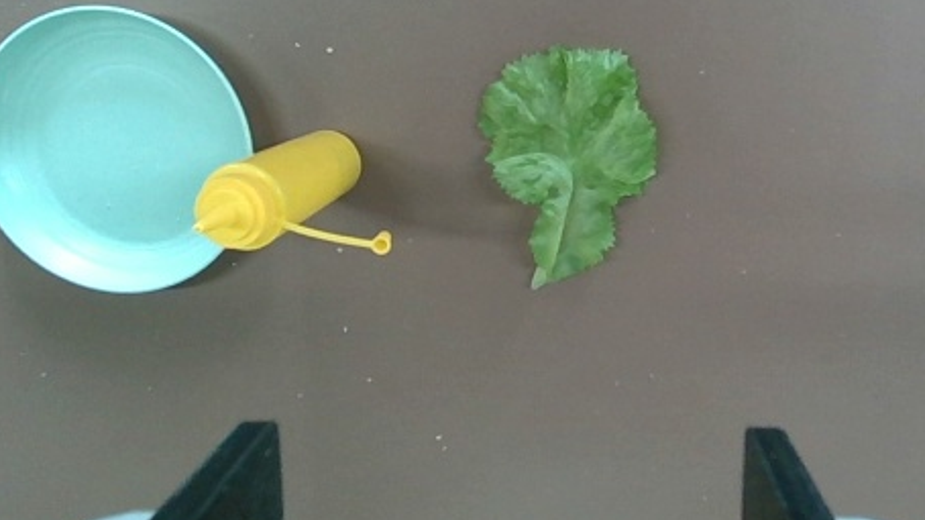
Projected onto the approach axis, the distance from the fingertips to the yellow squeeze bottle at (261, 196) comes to 24.9 centimeters.
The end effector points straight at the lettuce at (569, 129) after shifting 1.3 centimeters to the right and 3.6 centimeters up.
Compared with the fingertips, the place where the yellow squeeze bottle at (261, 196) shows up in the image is higher.
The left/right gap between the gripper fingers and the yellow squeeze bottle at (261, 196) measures 14.8 centimeters to the left.
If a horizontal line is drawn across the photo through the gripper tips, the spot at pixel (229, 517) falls below it.
